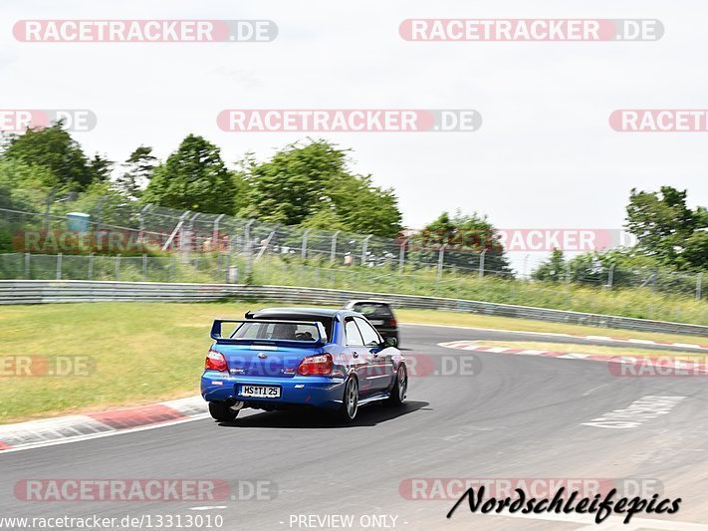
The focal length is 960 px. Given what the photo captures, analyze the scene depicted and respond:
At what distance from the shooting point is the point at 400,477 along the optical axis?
9.08 meters

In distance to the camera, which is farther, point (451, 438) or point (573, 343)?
point (573, 343)

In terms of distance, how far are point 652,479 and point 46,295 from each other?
27.6m

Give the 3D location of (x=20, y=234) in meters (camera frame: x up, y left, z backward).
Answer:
(1.22, 13.20, -37.89)

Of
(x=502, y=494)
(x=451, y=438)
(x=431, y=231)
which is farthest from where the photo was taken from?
(x=431, y=231)

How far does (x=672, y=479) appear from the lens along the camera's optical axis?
9.21 metres

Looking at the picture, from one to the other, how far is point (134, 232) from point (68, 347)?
21978 mm

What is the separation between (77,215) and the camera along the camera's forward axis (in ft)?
131

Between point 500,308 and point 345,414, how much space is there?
126 feet

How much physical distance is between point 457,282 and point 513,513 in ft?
145

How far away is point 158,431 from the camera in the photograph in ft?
38.9

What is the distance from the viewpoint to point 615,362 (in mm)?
24574

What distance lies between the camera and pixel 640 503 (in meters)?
8.12

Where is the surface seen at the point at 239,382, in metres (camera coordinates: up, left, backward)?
(-1.48, 1.45, -12.16)

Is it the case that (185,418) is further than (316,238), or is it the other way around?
(316,238)

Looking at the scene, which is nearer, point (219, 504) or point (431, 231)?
point (219, 504)

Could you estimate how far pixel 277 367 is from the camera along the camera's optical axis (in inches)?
479

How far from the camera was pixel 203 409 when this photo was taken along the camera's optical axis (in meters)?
13.9

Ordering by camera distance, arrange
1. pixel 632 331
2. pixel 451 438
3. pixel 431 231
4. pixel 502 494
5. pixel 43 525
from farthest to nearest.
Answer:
pixel 431 231, pixel 632 331, pixel 451 438, pixel 502 494, pixel 43 525

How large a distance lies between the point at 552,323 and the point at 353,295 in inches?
406

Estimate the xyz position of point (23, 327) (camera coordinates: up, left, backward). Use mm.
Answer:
(-1595, 8542, -24737)

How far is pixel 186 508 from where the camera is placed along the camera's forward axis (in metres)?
7.63

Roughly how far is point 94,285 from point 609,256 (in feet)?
176
